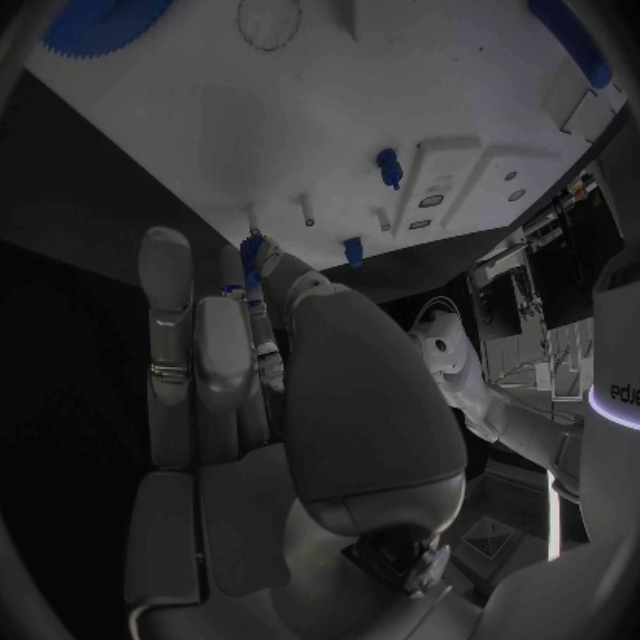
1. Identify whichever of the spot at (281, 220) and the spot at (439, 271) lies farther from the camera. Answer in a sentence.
Out of the spot at (281, 220) and the spot at (439, 271), the one further from the camera is the spot at (439, 271).
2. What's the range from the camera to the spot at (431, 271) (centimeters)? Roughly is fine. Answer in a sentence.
The spot at (431, 271) is at a depth of 42 centimetres.
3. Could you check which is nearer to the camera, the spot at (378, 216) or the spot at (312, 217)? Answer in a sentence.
Between the spot at (312, 217) and the spot at (378, 216), the nearer to the camera turns out to be the spot at (312, 217).
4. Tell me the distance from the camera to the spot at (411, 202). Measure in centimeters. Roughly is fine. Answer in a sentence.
In this image, the depth of the spot at (411, 202) is roughly 16 centimetres.
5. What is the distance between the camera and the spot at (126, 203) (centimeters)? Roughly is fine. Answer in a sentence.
The range from the camera to the spot at (126, 203) is 9 centimetres.
